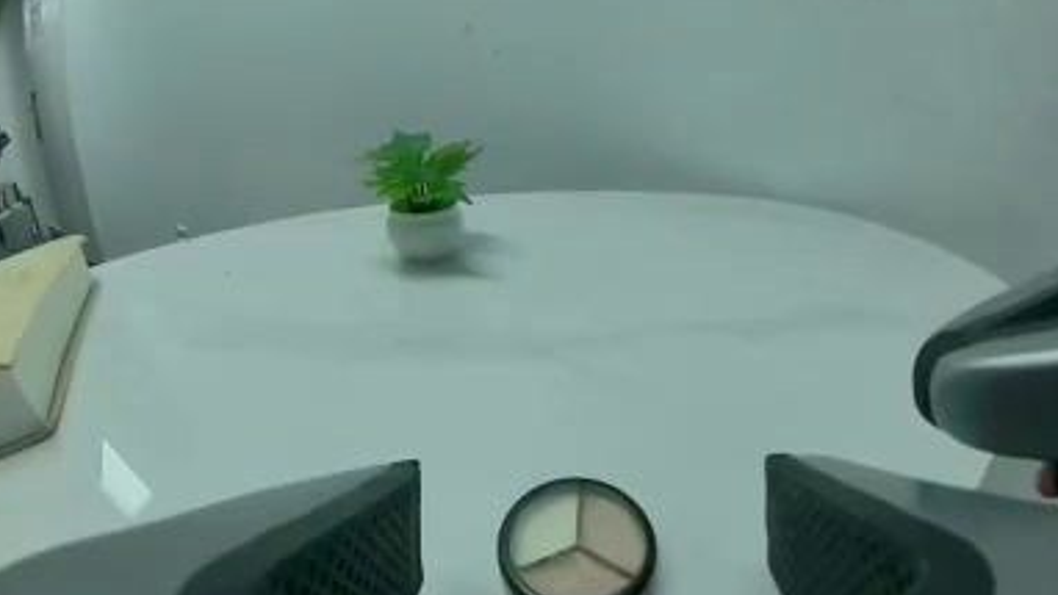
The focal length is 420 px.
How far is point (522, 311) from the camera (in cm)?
27.7
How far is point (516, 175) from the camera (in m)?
0.715
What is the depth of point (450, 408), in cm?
19.1
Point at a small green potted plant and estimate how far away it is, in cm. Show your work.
Position in the image: (416, 178)
Opposite edges: (372, 189), (459, 205)
Apparent size = sqrt((459 - 372)^2 + (205 - 189)^2) = 88 px
True size ≈ 6.9 cm
Distance from the camera = focal length * true size / apparent size = 420 * 6.9 / 88 = 32.9 cm
